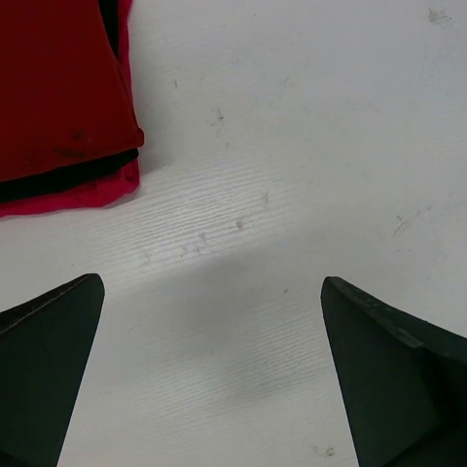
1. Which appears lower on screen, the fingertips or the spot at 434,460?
The spot at 434,460.
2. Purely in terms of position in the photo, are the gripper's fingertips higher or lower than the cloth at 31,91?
Lower.
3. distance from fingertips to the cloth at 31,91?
Around 0.159 meters.
